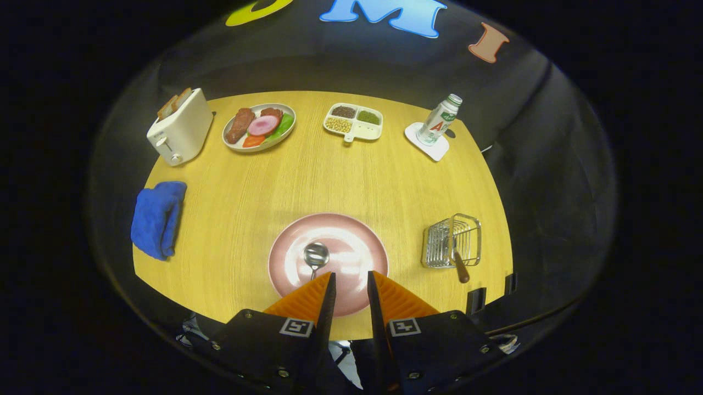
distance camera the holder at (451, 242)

9.5in

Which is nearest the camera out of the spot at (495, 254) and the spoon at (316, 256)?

the spoon at (316, 256)

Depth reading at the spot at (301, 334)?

2.2in

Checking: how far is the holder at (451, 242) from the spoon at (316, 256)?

8.3in

